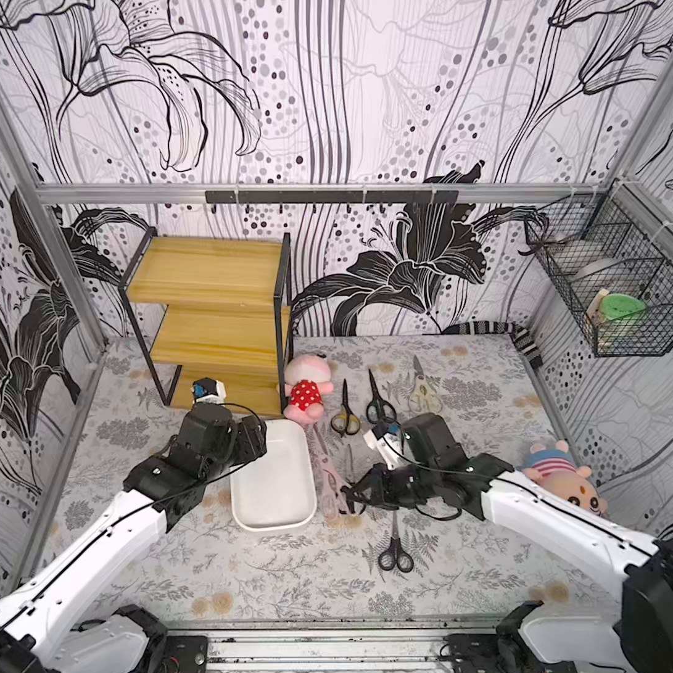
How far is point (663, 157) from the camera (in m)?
0.829
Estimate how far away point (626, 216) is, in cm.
85.9
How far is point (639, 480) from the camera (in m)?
0.885
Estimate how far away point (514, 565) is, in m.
0.854
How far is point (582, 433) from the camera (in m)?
1.056
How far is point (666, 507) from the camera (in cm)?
81.7
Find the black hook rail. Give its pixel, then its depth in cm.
(212, 196), 91.9 cm
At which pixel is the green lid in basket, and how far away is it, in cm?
(615, 305), 81.2 cm
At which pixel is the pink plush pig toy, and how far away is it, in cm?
(307, 378), 107.5 cm
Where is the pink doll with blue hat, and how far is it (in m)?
(555, 469), 0.913 m
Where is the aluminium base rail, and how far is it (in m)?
(235, 659), 0.768 m
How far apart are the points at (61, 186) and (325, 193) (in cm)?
54.6
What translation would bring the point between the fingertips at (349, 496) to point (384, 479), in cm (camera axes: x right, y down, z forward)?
4.6, -4.9, -8.4
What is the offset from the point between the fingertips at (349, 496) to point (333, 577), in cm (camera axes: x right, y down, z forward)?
-2.6, 15.9, 3.1
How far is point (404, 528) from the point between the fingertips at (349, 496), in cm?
17.4
